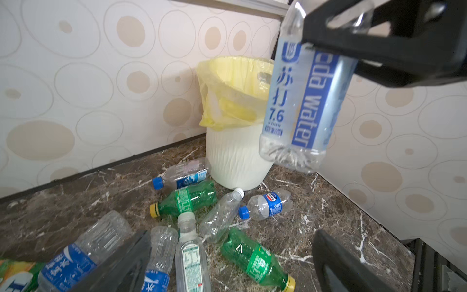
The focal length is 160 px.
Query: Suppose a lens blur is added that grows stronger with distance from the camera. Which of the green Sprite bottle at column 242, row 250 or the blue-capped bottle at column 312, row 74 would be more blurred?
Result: the green Sprite bottle
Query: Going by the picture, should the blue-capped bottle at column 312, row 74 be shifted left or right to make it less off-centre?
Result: left
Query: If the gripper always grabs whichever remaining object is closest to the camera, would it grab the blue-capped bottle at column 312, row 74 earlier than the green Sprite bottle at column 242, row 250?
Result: yes
